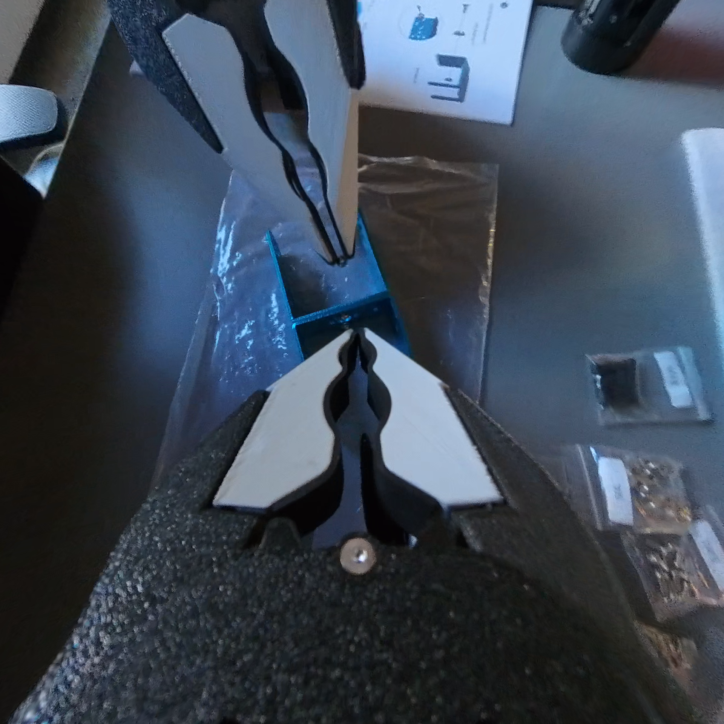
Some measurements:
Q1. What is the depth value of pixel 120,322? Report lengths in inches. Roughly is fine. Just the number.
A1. 8

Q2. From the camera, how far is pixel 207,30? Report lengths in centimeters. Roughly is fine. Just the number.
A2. 11

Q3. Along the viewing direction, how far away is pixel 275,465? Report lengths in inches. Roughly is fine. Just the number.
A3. 3

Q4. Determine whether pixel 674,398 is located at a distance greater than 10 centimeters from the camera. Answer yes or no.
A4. Yes

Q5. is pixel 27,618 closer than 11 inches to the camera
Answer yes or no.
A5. Yes

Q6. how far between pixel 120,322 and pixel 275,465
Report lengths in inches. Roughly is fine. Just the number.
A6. 7

